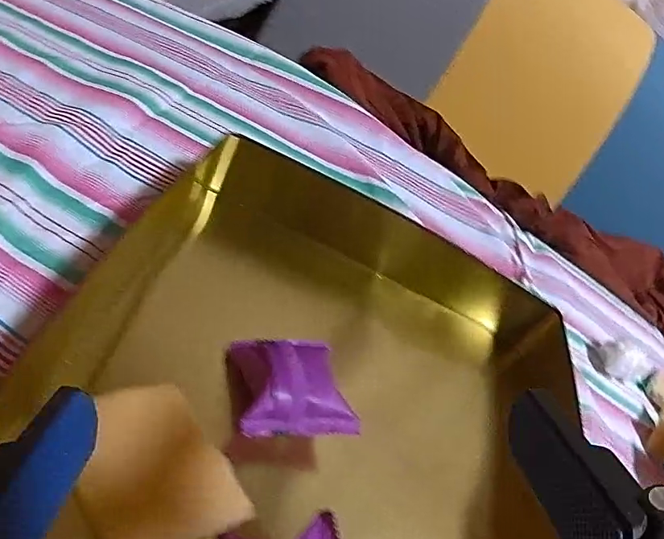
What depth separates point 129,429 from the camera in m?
0.167

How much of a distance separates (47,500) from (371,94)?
0.585m

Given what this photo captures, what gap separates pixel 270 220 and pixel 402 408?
157 mm

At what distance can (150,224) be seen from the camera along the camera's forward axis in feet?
0.797

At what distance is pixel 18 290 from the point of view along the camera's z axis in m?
0.221

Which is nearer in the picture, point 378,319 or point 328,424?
point 328,424

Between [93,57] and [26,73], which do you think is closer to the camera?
[26,73]

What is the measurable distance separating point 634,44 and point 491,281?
0.907m

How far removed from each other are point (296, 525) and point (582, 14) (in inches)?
41.96

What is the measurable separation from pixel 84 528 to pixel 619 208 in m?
1.176

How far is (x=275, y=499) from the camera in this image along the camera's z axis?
0.715ft

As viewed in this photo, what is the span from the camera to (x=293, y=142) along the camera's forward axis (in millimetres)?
428

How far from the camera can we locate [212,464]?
17.3 centimetres

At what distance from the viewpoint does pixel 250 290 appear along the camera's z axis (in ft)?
0.979

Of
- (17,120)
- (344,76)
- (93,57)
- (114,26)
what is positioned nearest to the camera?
(17,120)

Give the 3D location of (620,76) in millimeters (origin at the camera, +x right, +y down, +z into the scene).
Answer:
(637, -408, 882)

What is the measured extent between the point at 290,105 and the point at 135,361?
12.65 inches

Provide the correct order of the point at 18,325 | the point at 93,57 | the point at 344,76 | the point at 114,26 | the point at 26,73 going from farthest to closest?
the point at 344,76
the point at 114,26
the point at 93,57
the point at 26,73
the point at 18,325

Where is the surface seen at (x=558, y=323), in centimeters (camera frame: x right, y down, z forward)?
(16.6, 4.1, 33.4)

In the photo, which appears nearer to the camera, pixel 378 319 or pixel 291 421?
pixel 291 421

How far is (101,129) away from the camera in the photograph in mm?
329

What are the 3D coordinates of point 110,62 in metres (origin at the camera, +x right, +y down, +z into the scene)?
(-0.202, -0.189, 0.392)

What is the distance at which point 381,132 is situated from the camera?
0.499 metres
